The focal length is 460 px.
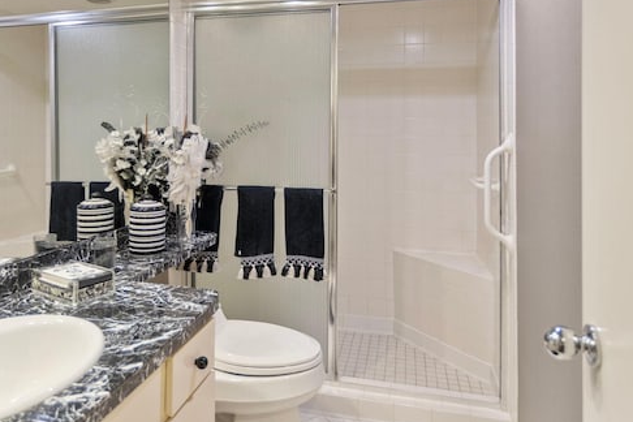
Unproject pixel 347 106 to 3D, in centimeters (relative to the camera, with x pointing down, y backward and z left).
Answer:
(-75, -327, -22)

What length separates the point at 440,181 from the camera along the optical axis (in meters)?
3.21

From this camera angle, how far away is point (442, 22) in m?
3.08

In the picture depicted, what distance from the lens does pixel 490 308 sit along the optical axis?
103 inches

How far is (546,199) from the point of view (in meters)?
1.60

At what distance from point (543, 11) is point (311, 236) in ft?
4.45

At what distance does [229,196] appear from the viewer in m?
2.42

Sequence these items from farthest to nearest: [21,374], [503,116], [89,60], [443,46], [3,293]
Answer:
[443,46] → [503,116] → [89,60] → [3,293] → [21,374]

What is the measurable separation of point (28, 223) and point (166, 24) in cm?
122

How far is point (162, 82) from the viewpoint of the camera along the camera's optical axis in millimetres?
2137

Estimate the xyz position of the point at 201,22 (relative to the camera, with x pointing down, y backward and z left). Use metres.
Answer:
(-1.00, -2.35, 0.61)

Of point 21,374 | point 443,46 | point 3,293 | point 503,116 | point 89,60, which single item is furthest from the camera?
point 443,46

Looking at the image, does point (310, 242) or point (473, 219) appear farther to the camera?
point (473, 219)

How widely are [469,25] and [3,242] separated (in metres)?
2.92

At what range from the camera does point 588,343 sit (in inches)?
33.3

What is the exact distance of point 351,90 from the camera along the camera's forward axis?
325cm

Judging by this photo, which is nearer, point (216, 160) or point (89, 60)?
point (89, 60)

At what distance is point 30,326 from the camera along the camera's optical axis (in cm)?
107

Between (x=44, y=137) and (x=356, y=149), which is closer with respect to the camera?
(x=44, y=137)

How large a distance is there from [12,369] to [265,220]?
1433mm

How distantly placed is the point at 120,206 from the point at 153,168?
0.21 m

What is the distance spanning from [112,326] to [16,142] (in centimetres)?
67

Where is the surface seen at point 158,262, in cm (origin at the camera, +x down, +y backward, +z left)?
(19, -171, 60)
